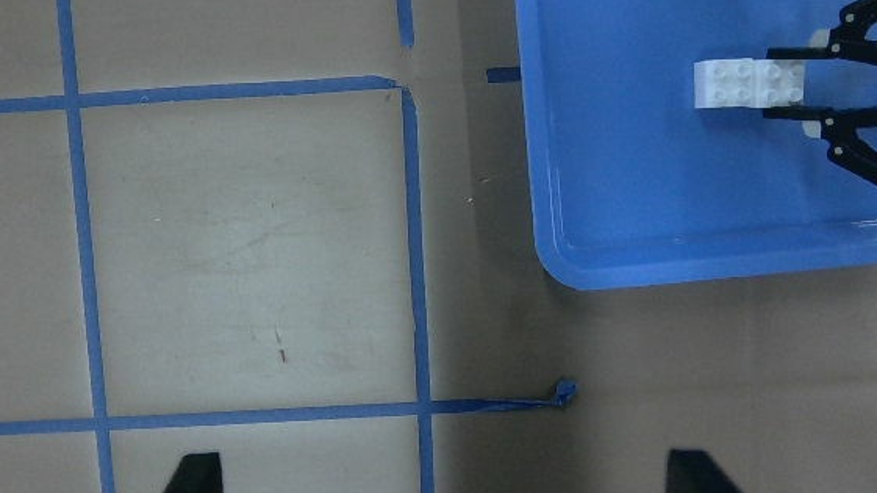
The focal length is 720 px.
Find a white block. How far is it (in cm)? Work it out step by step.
Pixel: (743, 82)
Edges: (694, 82), (802, 82)
Span in pixels = 802 - 694 = 108 px
True span ≈ 7.1 cm
Distance = focal length * true span / span in pixels = 720 * 7.1 / 108 = 47.3 cm
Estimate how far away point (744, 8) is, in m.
0.51
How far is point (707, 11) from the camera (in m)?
0.51
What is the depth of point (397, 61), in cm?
51.7
